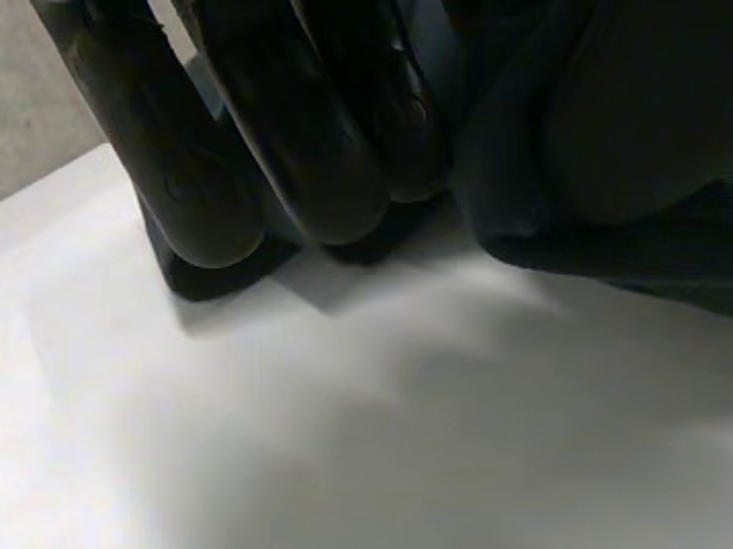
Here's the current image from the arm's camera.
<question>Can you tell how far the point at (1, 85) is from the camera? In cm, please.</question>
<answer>58.2 centimeters.</answer>
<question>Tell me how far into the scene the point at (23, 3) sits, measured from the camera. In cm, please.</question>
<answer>57.8 centimeters.</answer>
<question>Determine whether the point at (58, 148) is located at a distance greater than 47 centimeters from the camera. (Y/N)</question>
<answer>Y.</answer>
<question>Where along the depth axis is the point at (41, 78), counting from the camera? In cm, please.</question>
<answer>59.4 centimeters.</answer>
